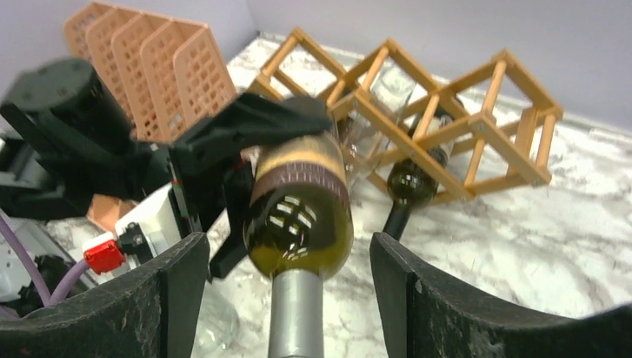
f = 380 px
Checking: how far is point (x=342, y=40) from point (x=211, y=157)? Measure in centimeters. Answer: 74.9cm
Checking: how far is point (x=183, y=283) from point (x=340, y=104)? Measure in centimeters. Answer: 42.6cm
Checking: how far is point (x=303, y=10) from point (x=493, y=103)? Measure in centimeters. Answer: 62.7cm
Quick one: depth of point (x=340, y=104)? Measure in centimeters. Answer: 51.3cm
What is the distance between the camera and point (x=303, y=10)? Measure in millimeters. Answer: 924mm
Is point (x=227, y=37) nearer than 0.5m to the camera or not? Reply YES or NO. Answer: NO
